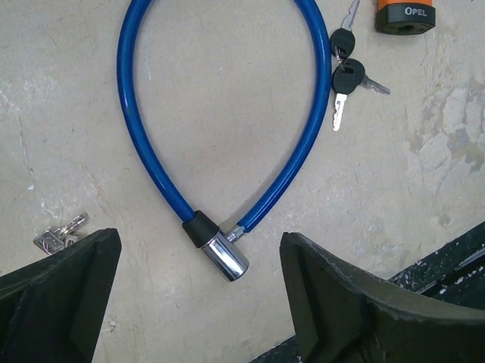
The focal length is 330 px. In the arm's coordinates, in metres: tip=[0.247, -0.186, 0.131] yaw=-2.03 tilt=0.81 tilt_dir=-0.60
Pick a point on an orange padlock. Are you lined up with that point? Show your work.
Orange padlock: pixel (406, 18)
Spot straight below the gripper: (185, 210)
Error right in the picture ≈ 0.176 m
Error up in the picture ≈ 0.155 m
Picture right, in the arm's axes = (cos(yaw), sin(yaw)) = (cos(-2.03), sin(-2.03)) = (-0.443, -0.896)
Picture up, in the arm's axes = (-sin(yaw), cos(yaw)) = (0.896, -0.443)
Move = error right × picture right + error up × picture up = 0.176 × (-0.443, -0.896) + 0.155 × (0.896, -0.443) = (0.061, -0.226) m
Goal = tip + move = (0.247, -0.186) + (0.061, -0.226) = (0.308, -0.412) m
Distance to move = √(0.061² + (-0.226)²) = 0.234 m
Lined up (within 0.02 m)? 0.234 ≥ 0.02, so no
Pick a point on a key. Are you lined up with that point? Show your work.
Key: pixel (342, 39)
Spot straight below the gripper: (185, 210)
Error right in the picture ≈ 0.131 m
Error up in the picture ≈ 0.142 m
Picture right, in the arm's axes = (cos(yaw), sin(yaw)) = (cos(-2.03), sin(-2.03)) = (-0.443, -0.896)
Picture up, in the arm's axes = (-sin(yaw), cos(yaw)) = (0.896, -0.443)
Move = error right × picture right + error up × picture up = 0.131 × (-0.443, -0.896) + 0.142 × (0.896, -0.443) = (0.069, -0.180) m
Goal = tip + move = (0.247, -0.186) + (0.069, -0.180) = (0.316, -0.366) m
Distance to move = √(0.069² + (-0.180)²) = 0.193 m
Lined up (within 0.02 m)? 0.193 ≥ 0.02, so no
